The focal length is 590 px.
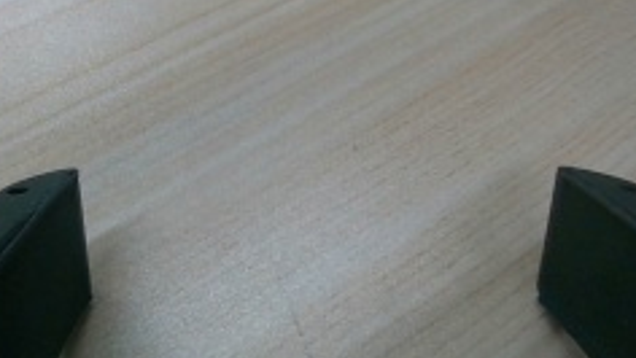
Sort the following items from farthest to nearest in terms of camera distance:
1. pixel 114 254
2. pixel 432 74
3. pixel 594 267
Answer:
pixel 432 74 > pixel 114 254 > pixel 594 267

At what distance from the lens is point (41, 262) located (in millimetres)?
74

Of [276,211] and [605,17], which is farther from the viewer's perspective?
[605,17]

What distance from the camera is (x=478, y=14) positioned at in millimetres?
140

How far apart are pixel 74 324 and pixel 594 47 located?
4.92 inches

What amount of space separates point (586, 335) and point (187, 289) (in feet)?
0.21

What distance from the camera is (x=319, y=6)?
0.14m

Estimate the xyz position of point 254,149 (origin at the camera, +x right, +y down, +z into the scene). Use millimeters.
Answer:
(-13, -6, 118)

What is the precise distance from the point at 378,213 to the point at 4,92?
0.271 feet

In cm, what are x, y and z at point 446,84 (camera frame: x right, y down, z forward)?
(2.8, -2.1, 13.0)

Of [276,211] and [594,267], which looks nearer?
[594,267]

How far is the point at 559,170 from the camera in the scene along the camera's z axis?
0.09 meters

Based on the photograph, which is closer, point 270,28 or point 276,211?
point 276,211

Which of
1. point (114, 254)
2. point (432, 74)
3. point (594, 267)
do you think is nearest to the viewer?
point (594, 267)

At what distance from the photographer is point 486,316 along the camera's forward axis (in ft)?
0.35

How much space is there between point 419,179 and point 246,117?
3.7cm

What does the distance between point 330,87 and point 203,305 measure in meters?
0.05

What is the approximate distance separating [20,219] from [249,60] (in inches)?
2.69

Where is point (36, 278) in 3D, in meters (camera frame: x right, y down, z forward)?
(-0.036, 0.013, 0.072)

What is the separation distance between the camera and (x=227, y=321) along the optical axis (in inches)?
4.02

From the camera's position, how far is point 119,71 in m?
0.12

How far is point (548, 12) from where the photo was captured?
142 mm

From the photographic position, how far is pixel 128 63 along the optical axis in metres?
0.12
